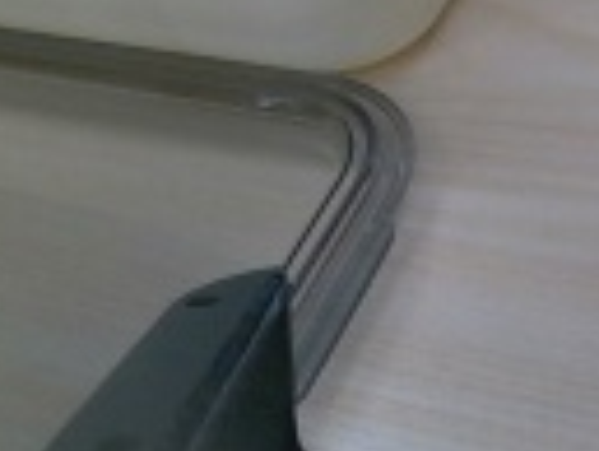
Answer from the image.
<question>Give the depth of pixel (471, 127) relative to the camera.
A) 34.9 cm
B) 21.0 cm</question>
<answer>B</answer>
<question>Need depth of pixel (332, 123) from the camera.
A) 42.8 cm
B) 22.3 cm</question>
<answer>B</answer>
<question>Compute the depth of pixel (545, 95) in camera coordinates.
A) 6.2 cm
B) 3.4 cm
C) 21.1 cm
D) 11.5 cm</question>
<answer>C</answer>
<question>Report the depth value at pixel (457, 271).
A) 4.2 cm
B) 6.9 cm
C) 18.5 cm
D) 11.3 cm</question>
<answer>C</answer>
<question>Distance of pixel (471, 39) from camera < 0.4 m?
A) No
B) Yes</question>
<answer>B</answer>
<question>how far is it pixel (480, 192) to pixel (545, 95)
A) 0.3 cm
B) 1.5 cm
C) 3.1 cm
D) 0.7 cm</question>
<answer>C</answer>
